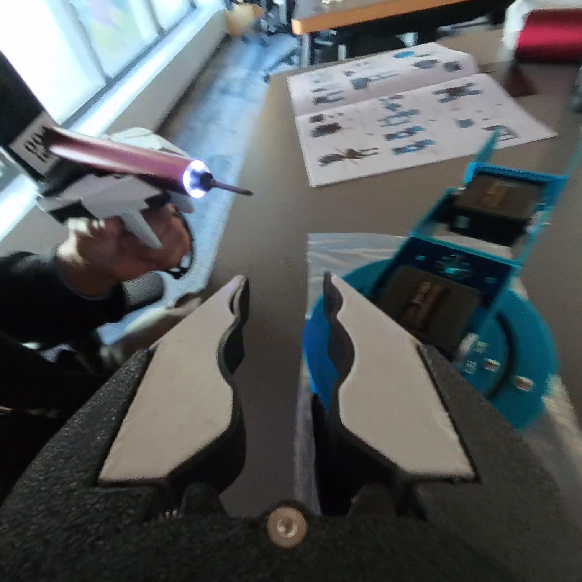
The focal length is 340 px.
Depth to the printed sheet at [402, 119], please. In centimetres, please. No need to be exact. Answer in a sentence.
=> The camera's distance to the printed sheet at [402, 119] comes out to 50 centimeters.
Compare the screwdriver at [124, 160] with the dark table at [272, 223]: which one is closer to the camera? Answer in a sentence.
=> Between the screwdriver at [124, 160] and the dark table at [272, 223], the lens is nearest to the screwdriver.
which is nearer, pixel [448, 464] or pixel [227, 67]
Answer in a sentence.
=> Measured from the camera, the closer of pixel [448, 464] and pixel [227, 67] is pixel [448, 464].
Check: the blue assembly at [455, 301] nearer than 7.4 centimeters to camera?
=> No.
